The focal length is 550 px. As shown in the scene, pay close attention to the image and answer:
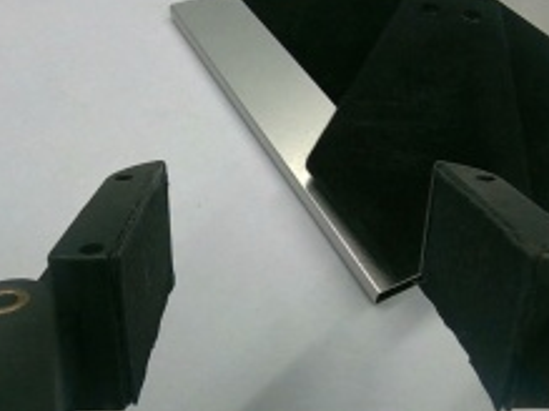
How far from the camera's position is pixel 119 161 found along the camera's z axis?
17.9cm

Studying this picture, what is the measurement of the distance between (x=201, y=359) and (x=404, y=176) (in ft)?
0.27

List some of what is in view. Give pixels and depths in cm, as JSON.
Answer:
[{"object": "panel", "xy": [462, 104], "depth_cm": 19.4}]

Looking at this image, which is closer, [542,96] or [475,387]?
[475,387]

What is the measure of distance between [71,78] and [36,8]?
5.6cm

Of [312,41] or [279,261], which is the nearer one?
[279,261]

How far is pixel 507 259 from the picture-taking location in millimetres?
81

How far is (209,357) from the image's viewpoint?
0.14 m

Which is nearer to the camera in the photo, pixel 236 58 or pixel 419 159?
pixel 419 159

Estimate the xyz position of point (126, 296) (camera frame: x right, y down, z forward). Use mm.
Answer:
(-21, 13, 78)

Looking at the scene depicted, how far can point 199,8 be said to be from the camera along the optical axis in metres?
0.24

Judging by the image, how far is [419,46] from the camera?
217 mm

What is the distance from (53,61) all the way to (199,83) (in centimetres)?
6.0

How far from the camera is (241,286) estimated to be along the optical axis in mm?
149

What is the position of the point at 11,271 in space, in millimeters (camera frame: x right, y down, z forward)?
(-73, 19, 150)

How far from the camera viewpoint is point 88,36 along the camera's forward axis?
0.23 m

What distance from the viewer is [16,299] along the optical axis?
0.07 m

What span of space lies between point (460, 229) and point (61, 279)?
2.58 inches
